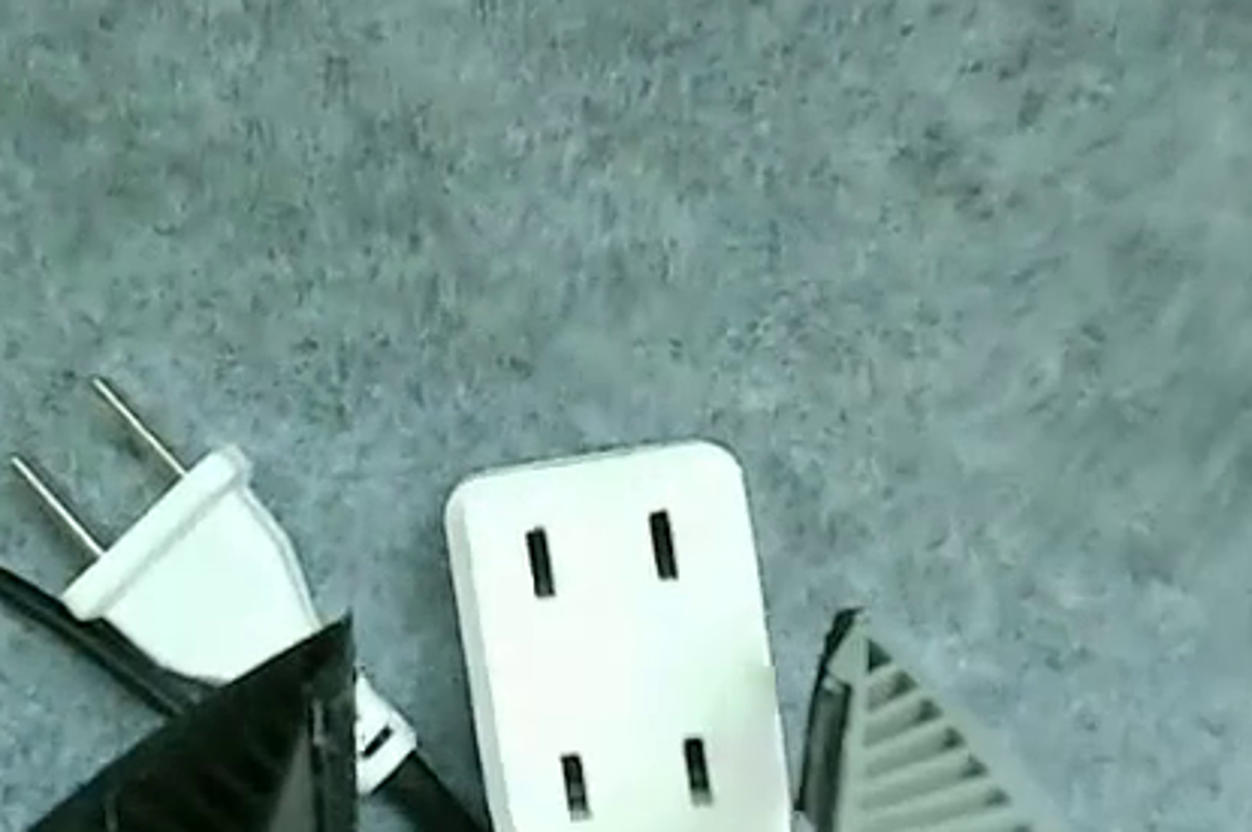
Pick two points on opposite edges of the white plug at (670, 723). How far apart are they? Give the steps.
Actual size ≈ 2.9 cm
Edges: (482, 752), (777, 708)
Size in the image = √((777 − 482)² + (752 − 708)²) = 298 px
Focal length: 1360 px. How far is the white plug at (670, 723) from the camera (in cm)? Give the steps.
Depth = focal length × actual size / size in the image = 1360 × 2.9 / 298 = 13.2 cm
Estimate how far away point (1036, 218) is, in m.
0.14
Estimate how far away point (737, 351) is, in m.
0.15
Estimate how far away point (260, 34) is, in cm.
15.0
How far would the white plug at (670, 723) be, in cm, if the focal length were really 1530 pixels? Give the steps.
Depth = focal length × actual size / size in the image = 1530 × 2.9 / 298 = 14.9 cm
